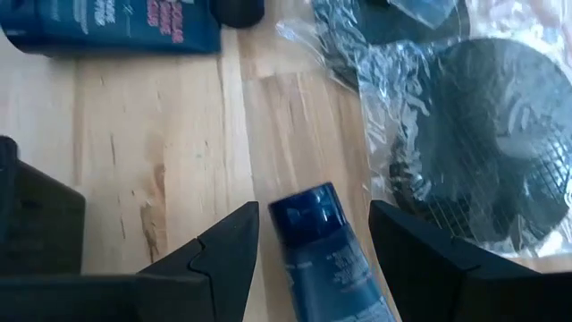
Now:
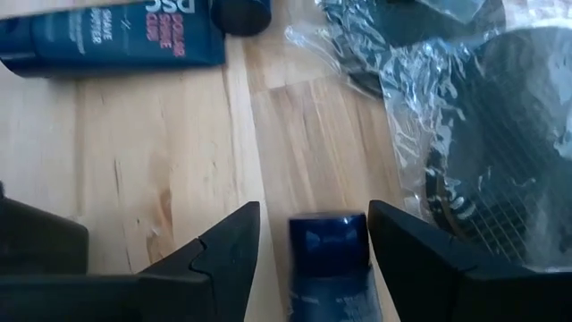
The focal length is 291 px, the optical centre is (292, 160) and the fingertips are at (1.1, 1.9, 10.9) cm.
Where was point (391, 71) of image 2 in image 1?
[367, 66]
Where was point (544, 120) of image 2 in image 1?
[491, 117]
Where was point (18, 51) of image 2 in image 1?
[22, 27]
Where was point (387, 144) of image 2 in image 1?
[360, 131]
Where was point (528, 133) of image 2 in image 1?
[477, 127]
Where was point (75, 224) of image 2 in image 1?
[75, 193]
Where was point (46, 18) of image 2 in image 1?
out of view
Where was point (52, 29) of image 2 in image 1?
[57, 8]
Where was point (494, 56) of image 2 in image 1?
[455, 60]
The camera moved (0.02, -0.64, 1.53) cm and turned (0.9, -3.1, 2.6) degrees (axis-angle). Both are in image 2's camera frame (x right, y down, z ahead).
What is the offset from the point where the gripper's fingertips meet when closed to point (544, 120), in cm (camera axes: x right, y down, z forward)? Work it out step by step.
Same point in image 1: (491, 117)
Lens distortion: small
Corrected for the turn = (491, 117) rotated by (-0.9, 3.1, -2.6) degrees = (512, 110)
Disparity in x = 512 - 544 = -32 px
Pixels from centre = 512 - 292 = 220 px
Depth = (focal length * move right - pixels from centre * move ahead) / disparity = (291 * 0.02 - 220 * 1.53) / (-32) = (5.82 - 336.6) / (-32) = -330.78 / (-32) = 10.3 cm
Right of the camera ≈ 9.1 cm
Down from the camera ≈ -1.4 cm
Offset = (right, down, depth) - fingertips = (9.1, -1.4, 10.3) - (1.1, 1.9, 10.9) = (8.0, -3.3, -0.6) cm
Between the fingers? no
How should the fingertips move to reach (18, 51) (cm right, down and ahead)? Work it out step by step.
Same point in image 1: (22, 27)
Lens distortion: small
Corrected for the turn = (22, 27) rotated by (-0.9, 3.1, -2.6) degrees = (46, 50)
Disparity in x = 46 - 18 = 28 px
Pixels from centre = 46 - 292 = -246 px
Depth = (focal length * move right - pixels from centre * move ahead) / disparity = (291 * 0.02 - (-246) * 1.53) / 28 = (5.82 - (-376.38)) / 28 = 382.2 / 28 = 13.7 cm
Right of the camera ≈ -13.1 cm
Down from the camera ≈ -5.2 cm
Offset = (right, down, depth) - fingertips = (-13.1, -5.2, 13.7) - (1.1, 1.9, 10.9) = (-14.2, -7.1, 2.8) cm
Between the fingers? no
